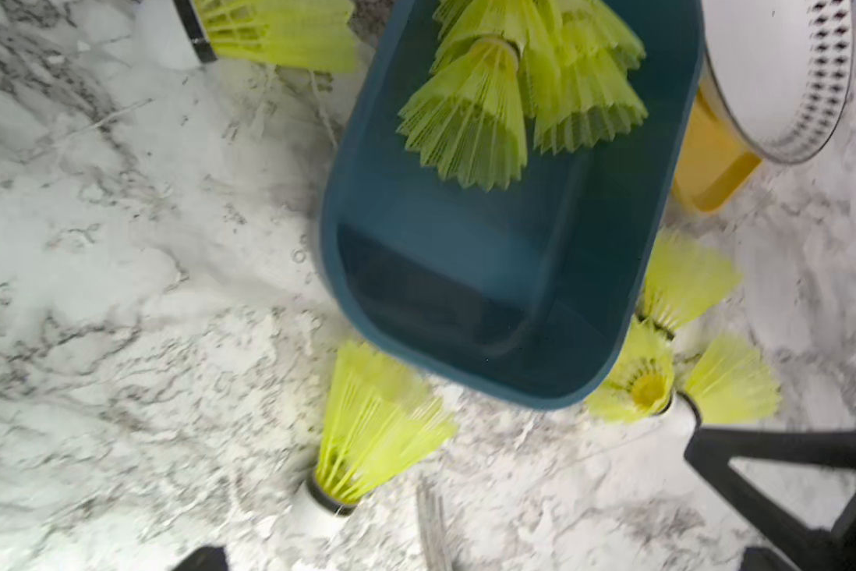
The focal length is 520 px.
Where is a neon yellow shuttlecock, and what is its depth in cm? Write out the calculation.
Location: (730, 388)
Endpoints: (695, 405), (766, 363)
Apparent size = √((766 − 695)² + (405 − 363)²) = 82 px
Physical size ≈ 5.6 cm
Depth = focal length × physical size / apparent size = 520 × 5.6 / 82 = 35.5 cm
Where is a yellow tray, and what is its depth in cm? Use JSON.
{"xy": [714, 167], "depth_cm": 40.0}
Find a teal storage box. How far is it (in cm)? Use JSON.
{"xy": [490, 284], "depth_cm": 29.5}
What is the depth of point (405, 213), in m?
0.265
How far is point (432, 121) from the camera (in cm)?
24.5
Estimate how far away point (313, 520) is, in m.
0.233
